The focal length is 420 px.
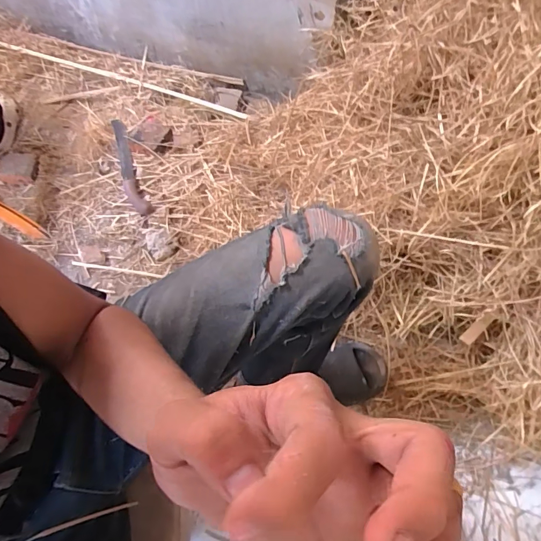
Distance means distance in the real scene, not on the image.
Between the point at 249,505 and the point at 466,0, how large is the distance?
90.7 cm

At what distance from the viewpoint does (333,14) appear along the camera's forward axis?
3.395 feet

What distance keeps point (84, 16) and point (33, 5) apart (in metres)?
0.217

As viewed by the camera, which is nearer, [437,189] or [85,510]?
[85,510]

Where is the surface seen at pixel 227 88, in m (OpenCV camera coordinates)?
(-0.134, -0.571, 1.308)

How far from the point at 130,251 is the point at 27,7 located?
1.062 m

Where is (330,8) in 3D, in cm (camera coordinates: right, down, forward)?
(14.7, -64.6, 102.5)

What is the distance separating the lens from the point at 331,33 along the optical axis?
1.056 meters

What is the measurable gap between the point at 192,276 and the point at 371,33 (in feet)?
2.558

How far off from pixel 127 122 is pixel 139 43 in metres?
0.295

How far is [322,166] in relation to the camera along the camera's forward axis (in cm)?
84.0

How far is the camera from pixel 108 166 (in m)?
1.175

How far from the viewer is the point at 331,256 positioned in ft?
1.391

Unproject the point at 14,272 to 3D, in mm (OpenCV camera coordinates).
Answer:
(-203, 2, 330)

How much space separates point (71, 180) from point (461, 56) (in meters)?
1.003

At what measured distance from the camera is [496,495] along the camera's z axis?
77.2 cm

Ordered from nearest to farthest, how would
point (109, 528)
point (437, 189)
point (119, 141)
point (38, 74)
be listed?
1. point (109, 528)
2. point (437, 189)
3. point (119, 141)
4. point (38, 74)

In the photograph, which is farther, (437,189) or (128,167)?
(128,167)

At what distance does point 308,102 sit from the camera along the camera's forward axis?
0.991 meters

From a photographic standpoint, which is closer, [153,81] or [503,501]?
[503,501]

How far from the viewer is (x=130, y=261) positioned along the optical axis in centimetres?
104.4

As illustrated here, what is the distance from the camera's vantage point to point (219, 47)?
1239 mm

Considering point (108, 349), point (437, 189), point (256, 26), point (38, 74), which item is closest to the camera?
point (108, 349)
